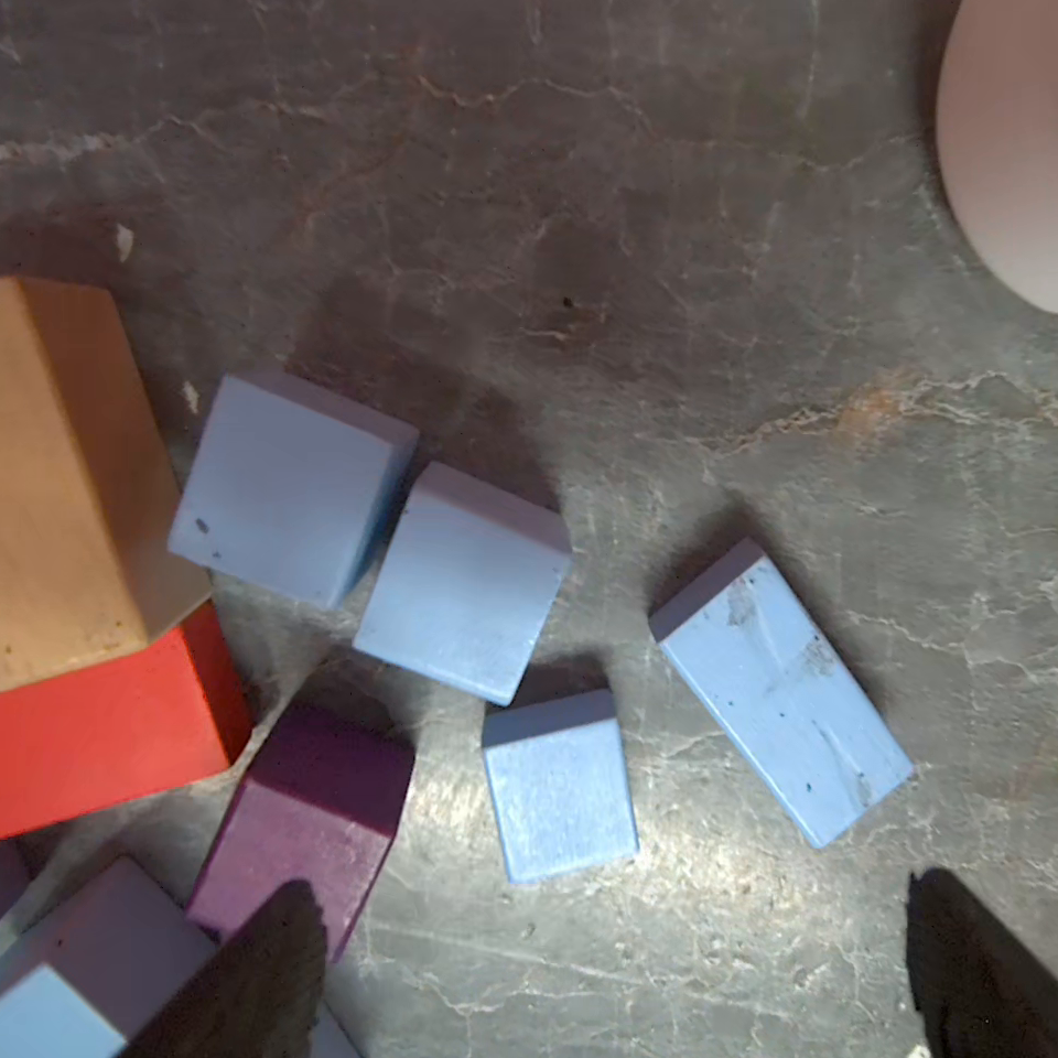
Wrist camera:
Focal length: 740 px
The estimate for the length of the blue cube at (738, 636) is 62 millimetres.
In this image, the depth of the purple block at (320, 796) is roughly 137 millimetres.
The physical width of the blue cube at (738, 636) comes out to 28 millimetres.
